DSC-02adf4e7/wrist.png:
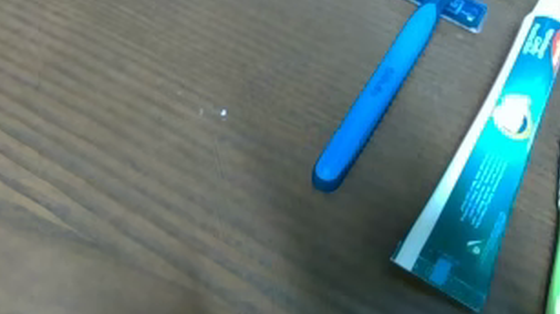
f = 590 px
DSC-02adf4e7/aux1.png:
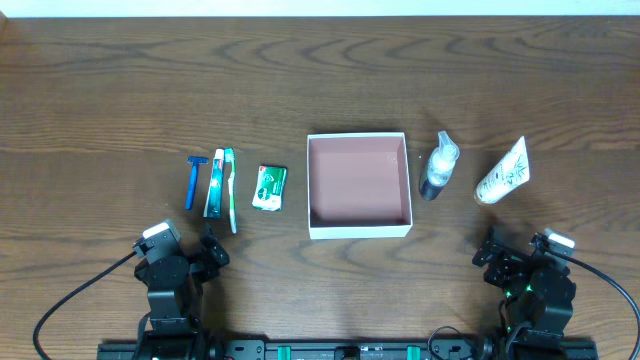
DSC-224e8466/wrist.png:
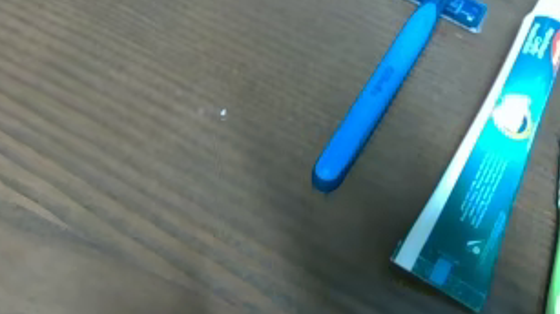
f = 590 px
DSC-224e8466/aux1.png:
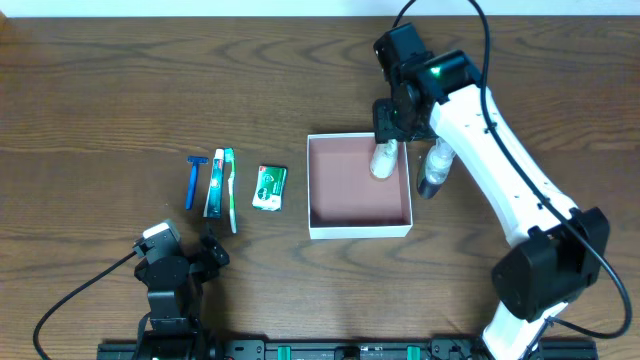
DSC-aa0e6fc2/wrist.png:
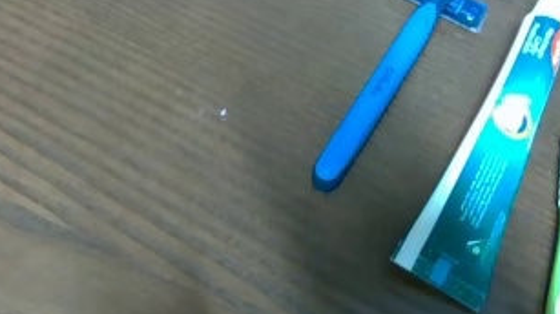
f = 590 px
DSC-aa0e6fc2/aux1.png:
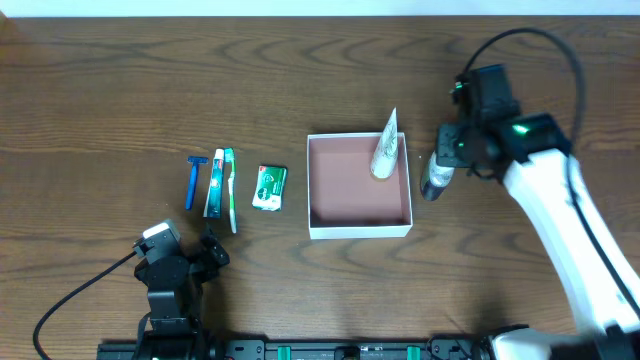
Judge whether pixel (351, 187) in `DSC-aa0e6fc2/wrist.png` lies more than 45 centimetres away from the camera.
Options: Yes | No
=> No
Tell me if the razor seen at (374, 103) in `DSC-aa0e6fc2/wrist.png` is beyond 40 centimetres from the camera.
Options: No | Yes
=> No
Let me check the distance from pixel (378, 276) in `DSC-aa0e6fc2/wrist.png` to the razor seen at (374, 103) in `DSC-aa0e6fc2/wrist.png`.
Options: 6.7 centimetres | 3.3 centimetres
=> 6.7 centimetres
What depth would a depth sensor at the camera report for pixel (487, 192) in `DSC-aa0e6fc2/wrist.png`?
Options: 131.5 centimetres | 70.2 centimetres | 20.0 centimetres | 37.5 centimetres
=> 20.0 centimetres
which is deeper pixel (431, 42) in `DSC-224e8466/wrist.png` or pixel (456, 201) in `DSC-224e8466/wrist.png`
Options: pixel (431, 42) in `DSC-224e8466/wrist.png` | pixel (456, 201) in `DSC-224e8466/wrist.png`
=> pixel (431, 42) in `DSC-224e8466/wrist.png`
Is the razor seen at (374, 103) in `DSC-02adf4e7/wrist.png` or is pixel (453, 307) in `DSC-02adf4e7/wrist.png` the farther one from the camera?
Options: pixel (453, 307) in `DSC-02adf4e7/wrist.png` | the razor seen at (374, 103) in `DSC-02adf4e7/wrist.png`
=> the razor seen at (374, 103) in `DSC-02adf4e7/wrist.png`
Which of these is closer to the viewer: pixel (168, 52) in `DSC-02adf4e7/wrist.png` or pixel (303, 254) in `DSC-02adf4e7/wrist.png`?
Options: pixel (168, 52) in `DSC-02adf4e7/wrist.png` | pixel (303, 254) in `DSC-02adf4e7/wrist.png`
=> pixel (303, 254) in `DSC-02adf4e7/wrist.png`
